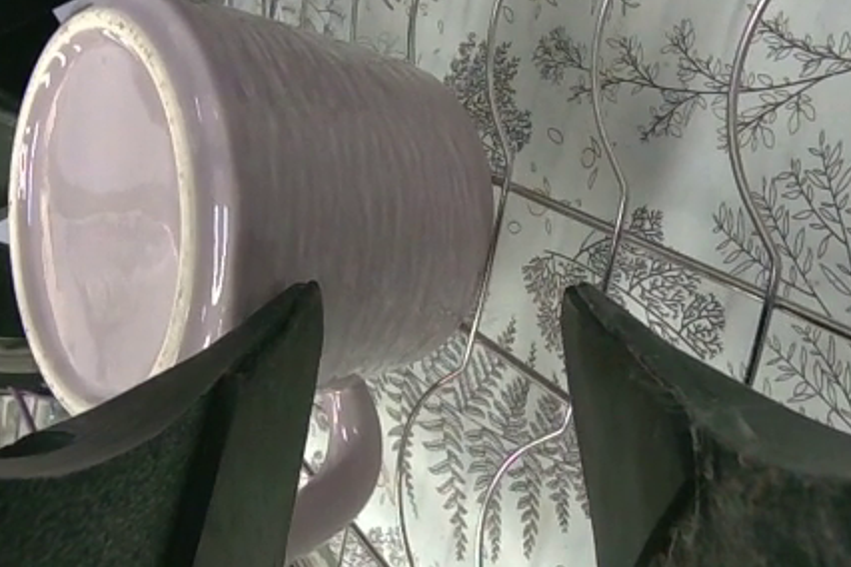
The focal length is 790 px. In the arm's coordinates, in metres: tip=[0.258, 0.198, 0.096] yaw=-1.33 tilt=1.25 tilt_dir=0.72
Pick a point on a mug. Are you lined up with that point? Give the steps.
Mug: at (212, 156)
Where the gripper would land if it went straight down: (721, 299)
Offset right in the picture ≈ -0.011 m
Offset up in the picture ≈ 0.024 m
Picture right, in the arm's axes = (cos(yaw), sin(yaw)) = (cos(-1.33), sin(-1.33)) = (0.238, -0.971)
Picture up, in the arm's axes = (-sin(yaw), cos(yaw)) = (0.971, 0.238)
Move = offset right * picture right + offset up * picture up = -0.011 * (0.238, -0.971) + 0.024 * (0.971, 0.238) = (0.021, 0.016) m
New position = tip + move = (0.258, 0.198) + (0.021, 0.016) = (0.279, 0.214) m
Distance to move = sqrt(0.021^2 + 0.016^2) = 0.026 m
Lined up (within 0.02 m)? 0.026 >= 0.02, so no
